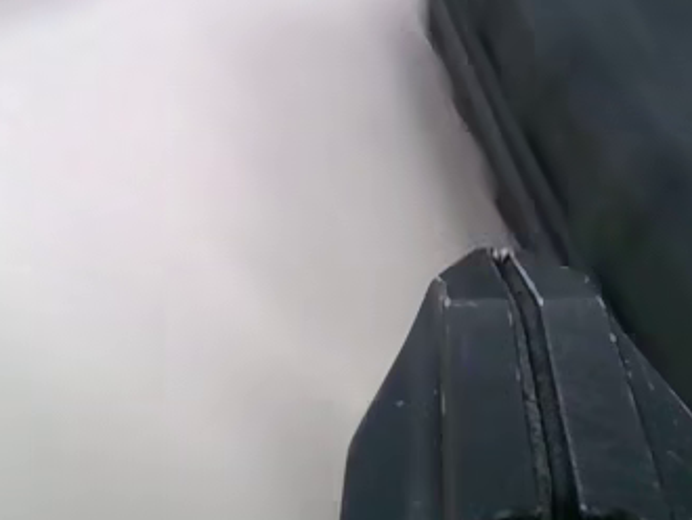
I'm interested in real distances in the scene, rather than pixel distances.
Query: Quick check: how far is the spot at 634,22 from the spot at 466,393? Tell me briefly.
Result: About 15.3 cm.
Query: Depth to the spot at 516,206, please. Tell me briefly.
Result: 19.5 cm.
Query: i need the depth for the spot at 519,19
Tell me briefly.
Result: Looks like 20.0 cm.
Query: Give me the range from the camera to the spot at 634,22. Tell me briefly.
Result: Estimated at 19.0 cm.
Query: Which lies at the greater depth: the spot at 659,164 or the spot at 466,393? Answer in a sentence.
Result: The spot at 659,164 is further away.
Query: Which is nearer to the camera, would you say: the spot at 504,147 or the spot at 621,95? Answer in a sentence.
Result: The spot at 621,95 is closer to the camera.
